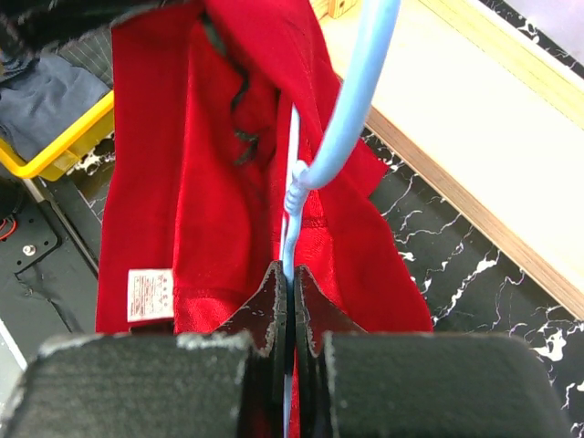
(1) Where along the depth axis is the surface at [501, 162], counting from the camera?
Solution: Roughly 19.5 in
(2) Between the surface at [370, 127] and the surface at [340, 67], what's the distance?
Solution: Roughly 3.8 in
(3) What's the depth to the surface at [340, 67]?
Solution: Roughly 20.0 in
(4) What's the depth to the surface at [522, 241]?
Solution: Roughly 16.7 in
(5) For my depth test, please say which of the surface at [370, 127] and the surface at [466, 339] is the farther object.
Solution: The surface at [370, 127]
